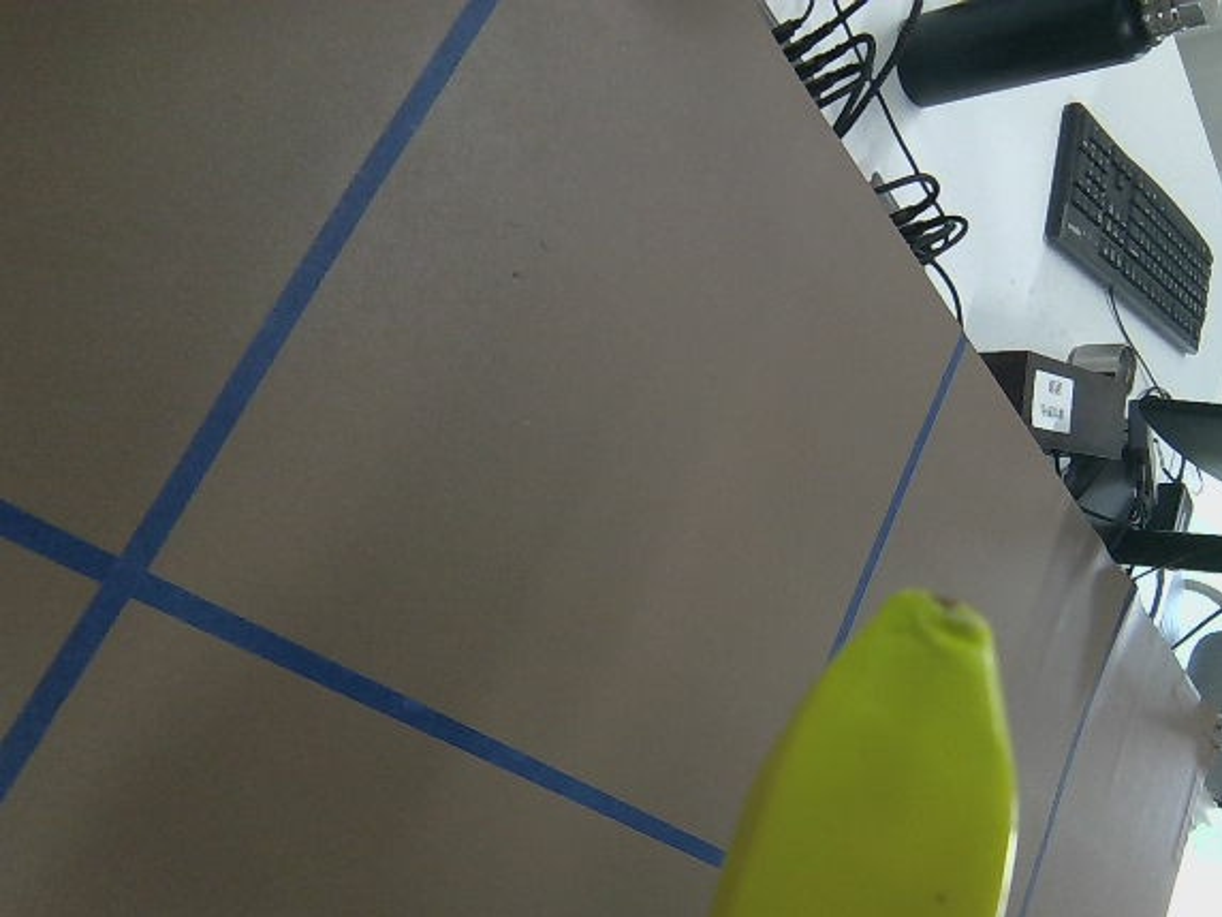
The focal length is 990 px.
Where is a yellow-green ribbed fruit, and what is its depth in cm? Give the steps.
Position in the image: (857, 909)
Edges: (750, 794), (1010, 863)
Size in pixels = sqrt((1010 - 750)**2 + (863 - 794)**2) = 269 px
Actual size ~ 3.3 cm
Depth = focal length * actual size / size in pixels = 990 * 3.3 / 269 = 12.1 cm
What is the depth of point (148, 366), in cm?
33.5
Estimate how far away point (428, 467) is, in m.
0.41
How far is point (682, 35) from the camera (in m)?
0.49
